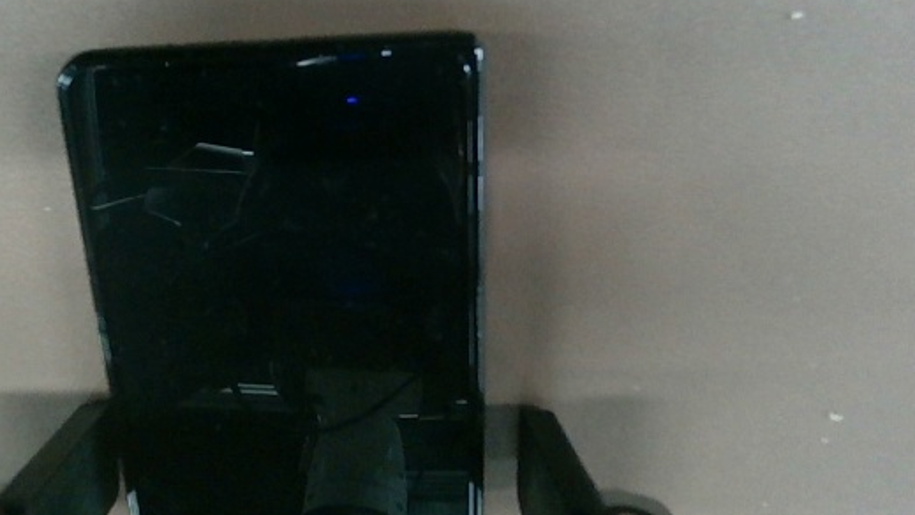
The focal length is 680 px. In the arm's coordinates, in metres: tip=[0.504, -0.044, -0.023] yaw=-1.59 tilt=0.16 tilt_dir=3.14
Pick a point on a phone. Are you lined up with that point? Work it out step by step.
Phone: pixel (281, 193)
Where the gripper would land: (324, 425)
Error right in the picture ≈ -0.003 m
Error up in the picture ≈ 0.068 m
Picture right, in the arm's axes = (cos(yaw), sin(yaw)) = (cos(-1.59), sin(-1.59)) = (-0.019, -1.000)
Picture up, in the arm's axes = (-sin(yaw), cos(yaw)) = (1.000, -0.019)
Move = error right * picture right + error up * picture up = -0.003 * (-0.019, -1.000) + 0.068 * (1.000, -0.019) = (0.068, 0.002) m
Target = tip + move = (0.504, -0.044) + (0.068, 0.002) = (0.572, -0.042) m
Length of the move = sqrt(0.068^2 + 0.002^2) = 0.068 m
Lined up (within 0.02 m)? 0.068 >= 0.02, so no
